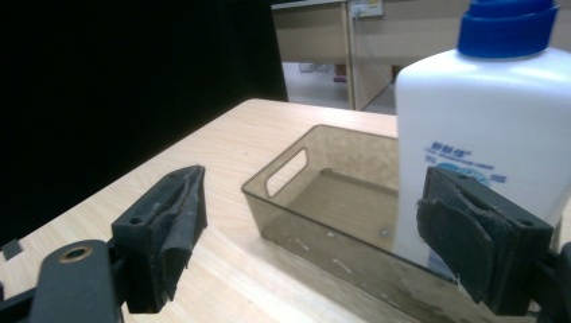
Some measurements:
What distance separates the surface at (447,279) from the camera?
19.1 cm
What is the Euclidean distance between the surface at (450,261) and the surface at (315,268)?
23.9 cm
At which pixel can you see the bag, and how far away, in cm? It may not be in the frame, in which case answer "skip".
skip
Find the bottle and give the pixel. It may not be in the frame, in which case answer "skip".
(485,135)
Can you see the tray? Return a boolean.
true
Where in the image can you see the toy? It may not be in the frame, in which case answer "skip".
skip
